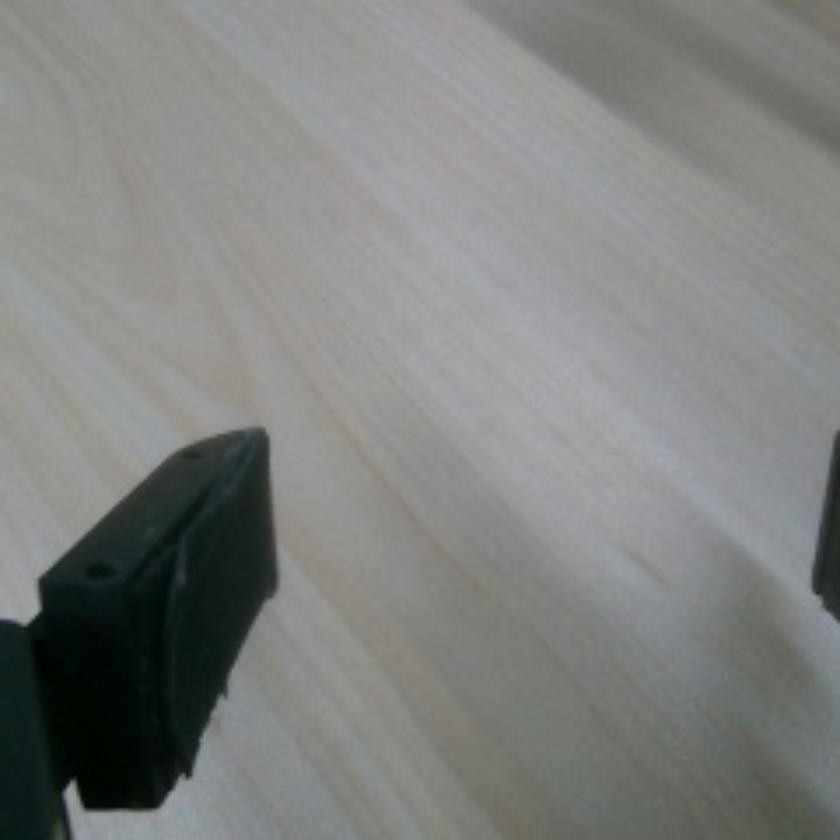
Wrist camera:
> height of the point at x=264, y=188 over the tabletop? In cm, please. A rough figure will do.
0
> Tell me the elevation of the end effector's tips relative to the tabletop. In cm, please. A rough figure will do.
2
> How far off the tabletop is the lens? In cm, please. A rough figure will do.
13
